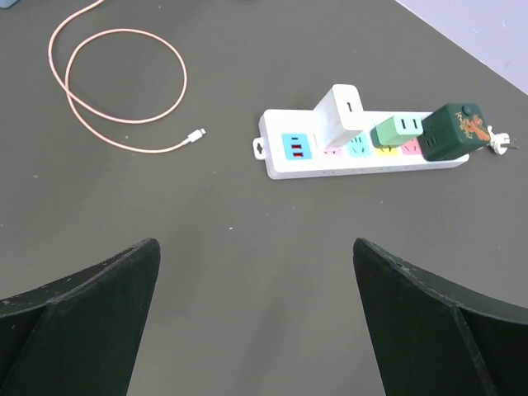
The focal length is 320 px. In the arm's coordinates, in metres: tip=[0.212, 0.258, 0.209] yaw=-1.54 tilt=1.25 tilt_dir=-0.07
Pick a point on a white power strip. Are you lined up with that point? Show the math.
White power strip: pixel (285, 128)
Spot straight below the gripper: (201, 287)
Gap right in the picture ≈ 0.079 m
Gap up in the picture ≈ 0.179 m
Picture right, in the arm's axes = (cos(yaw), sin(yaw)) = (cos(-1.54), sin(-1.54)) = (0.031, -1.000)
Picture up, in the arm's axes = (-sin(yaw), cos(yaw)) = (1.000, 0.031)
Move = gap right × picture right + gap up × picture up = 0.079 × (0.031, -1.000) + 0.179 × (1.000, 0.031) = (0.181, -0.073) m
Goal = tip + move = (0.212, 0.258) + (0.181, -0.073) = (0.393, 0.185) m
Distance to move = √(0.181² + (-0.073)²) = 0.195 m
Lined up (within 0.02 m)? 0.195 ≥ 0.02, so no
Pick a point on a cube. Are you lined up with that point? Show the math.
Cube: pixel (455, 129)
Spot straight below the gripper: (201, 287)
Gap right in the picture ≈ 0.276 m
Gap up in the picture ≈ 0.182 m
Picture right, in the arm's axes = (cos(yaw), sin(yaw)) = (cos(-1.54), sin(-1.54)) = (0.031, -1.000)
Picture up, in the arm's axes = (-sin(yaw), cos(yaw)) = (1.000, 0.031)
Move = gap right × picture right + gap up × picture up = 0.276 × (0.031, -1.000) + 0.182 × (1.000, 0.031) = (0.191, -0.270) m
Goal = tip + move = (0.212, 0.258) + (0.191, -0.270) = (0.403, -0.012) m
Distance to move = √(0.191² + (-0.270)²) = 0.331 m
Lined up (within 0.02 m)? 0.331 ≥ 0.02, so no
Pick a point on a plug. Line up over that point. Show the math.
Plug: pixel (343, 119)
Spot straight below the gripper: (201, 287)
Gap right in the picture ≈ 0.123 m
Gap up in the picture ≈ 0.164 m
Picture right, in the arm's axes = (cos(yaw), sin(yaw)) = (cos(-1.54), sin(-1.54)) = (0.031, -1.000)
Picture up, in the arm's axes = (-sin(yaw), cos(yaw)) = (1.000, 0.031)
Move = gap right × picture right + gap up × picture up = 0.123 × (0.031, -1.000) + 0.164 × (1.000, 0.031) = (0.168, -0.118) m
Goal = tip + move = (0.212, 0.258) + (0.168, -0.118) = (0.380, 0.140) m
Distance to move = √(0.168² + (-0.118)²) = 0.205 m
Lined up to begin with (within 0.02 m)? 0.205 ≥ 0.02, so no
